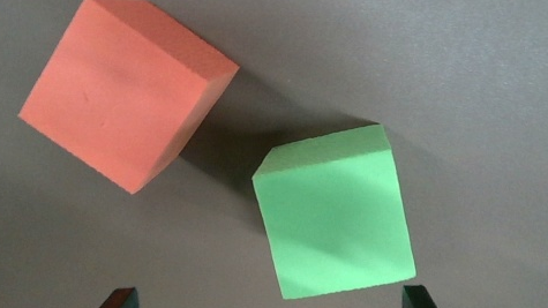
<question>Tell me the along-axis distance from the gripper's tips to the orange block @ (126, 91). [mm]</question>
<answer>26 millimetres forward.</answer>
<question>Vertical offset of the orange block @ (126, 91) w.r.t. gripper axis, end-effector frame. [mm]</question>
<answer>Approximately 73 millimetres up.</answer>
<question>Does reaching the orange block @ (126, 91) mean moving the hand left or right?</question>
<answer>Left, I think.</answer>
